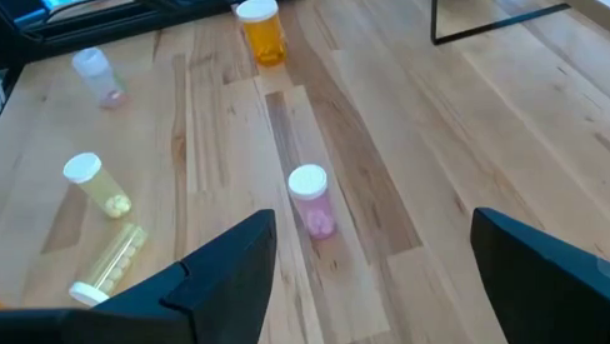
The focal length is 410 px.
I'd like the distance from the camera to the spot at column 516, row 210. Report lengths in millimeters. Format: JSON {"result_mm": 298}
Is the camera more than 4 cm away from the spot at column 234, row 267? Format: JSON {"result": true}
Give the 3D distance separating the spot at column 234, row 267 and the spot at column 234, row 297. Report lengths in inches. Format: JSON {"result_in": 0.2}
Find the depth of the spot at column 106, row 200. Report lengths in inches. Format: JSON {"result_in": 14.1}
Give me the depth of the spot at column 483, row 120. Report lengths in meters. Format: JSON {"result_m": 0.364}
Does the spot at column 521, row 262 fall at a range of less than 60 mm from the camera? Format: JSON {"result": false}
